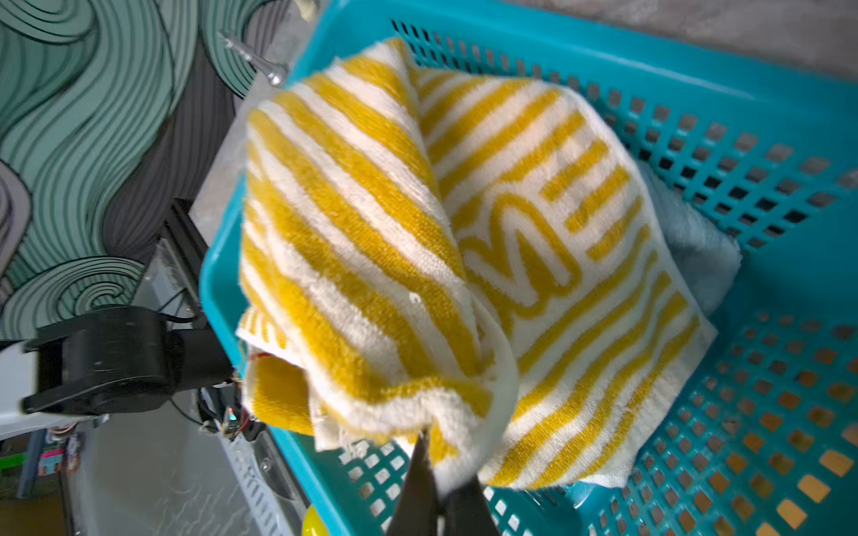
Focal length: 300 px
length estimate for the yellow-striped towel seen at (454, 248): 24.2 centimetres
